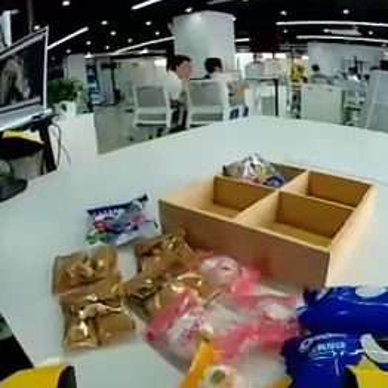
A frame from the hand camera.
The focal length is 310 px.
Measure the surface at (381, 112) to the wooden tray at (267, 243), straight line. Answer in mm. About 1319 mm, straight-line.
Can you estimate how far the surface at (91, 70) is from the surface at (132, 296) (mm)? About 5941 mm, straight-line.
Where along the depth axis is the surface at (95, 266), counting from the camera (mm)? It's roughly 305 mm from the lens.
